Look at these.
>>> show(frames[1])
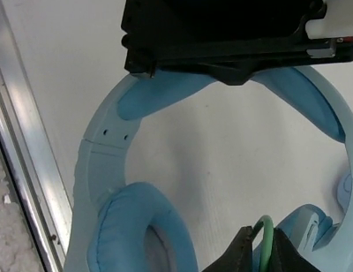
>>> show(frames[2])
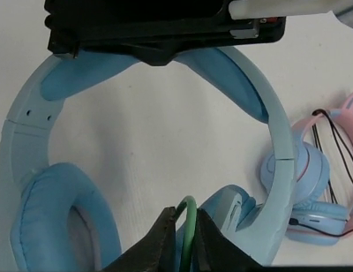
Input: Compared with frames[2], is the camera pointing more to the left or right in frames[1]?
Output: left
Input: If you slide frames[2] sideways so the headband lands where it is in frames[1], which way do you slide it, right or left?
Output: right
